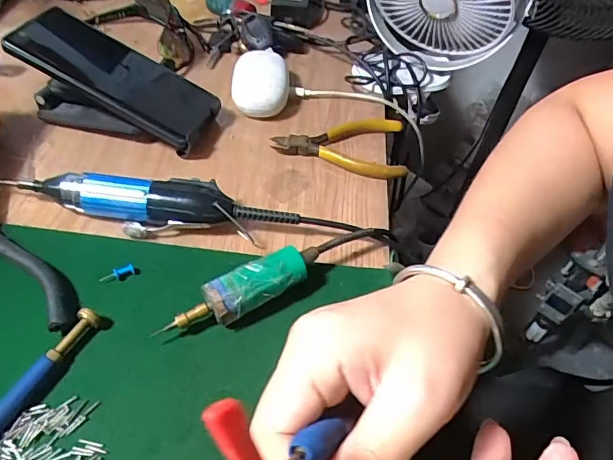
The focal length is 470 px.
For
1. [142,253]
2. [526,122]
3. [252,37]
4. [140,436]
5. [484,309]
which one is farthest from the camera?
[252,37]

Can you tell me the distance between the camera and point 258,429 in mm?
164

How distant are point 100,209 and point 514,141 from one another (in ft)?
0.943

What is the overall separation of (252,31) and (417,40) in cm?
18.7

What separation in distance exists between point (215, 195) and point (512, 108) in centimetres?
98.5

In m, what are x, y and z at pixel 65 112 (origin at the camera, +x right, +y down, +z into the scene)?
(-0.220, -0.107, 0.431)

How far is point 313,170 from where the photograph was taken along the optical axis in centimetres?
41.8

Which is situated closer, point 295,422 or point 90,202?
point 295,422

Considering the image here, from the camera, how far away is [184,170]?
0.403 m

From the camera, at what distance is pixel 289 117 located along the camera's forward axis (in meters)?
0.472

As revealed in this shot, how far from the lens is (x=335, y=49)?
22.21 inches

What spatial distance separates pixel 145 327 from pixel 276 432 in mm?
168

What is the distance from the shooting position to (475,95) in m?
1.314

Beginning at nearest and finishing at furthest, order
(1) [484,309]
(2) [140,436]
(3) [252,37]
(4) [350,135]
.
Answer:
(1) [484,309] < (2) [140,436] < (4) [350,135] < (3) [252,37]

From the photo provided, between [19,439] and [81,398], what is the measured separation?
0.034 metres

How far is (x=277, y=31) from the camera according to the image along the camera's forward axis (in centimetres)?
53.9

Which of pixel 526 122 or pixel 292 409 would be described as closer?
pixel 292 409

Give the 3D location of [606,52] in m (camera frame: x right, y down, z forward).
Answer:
(0.639, -0.378, 1.006)

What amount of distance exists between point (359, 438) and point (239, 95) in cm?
36.3

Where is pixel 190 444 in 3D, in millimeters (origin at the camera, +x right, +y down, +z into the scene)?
(-63, 116, 256)

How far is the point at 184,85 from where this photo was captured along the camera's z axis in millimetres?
436

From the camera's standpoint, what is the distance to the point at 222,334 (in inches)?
11.79
